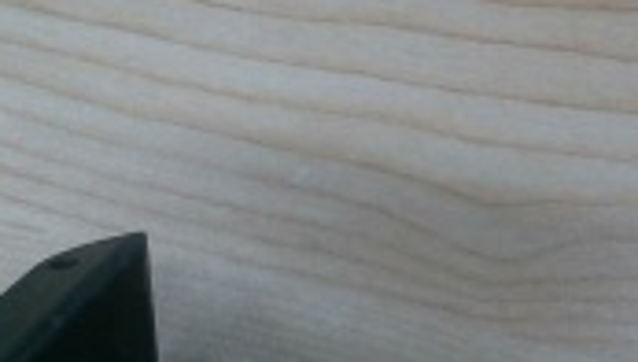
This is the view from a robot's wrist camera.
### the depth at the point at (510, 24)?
It's 13.3 cm away.

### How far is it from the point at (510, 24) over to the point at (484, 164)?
They're about 2.7 cm apart.

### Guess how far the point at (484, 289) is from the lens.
About 11.2 cm from the camera.

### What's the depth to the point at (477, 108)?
Estimated at 12.6 cm.

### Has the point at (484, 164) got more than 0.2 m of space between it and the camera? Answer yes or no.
no

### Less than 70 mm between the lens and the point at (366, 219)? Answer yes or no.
no

